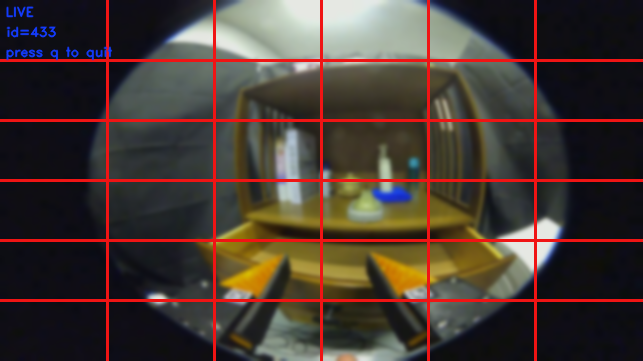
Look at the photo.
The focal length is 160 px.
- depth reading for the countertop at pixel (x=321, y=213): 38.7 centimetres
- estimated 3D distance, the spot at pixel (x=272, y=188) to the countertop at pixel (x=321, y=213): 21.2 centimetres
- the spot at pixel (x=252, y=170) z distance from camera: 99.4 centimetres
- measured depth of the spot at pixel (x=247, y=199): 38.9 centimetres
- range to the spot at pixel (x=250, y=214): 38.0 centimetres
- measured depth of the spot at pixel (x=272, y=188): 50.8 centimetres
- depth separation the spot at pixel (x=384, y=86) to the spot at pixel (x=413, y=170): 13.4 centimetres
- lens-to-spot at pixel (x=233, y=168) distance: 92.6 centimetres
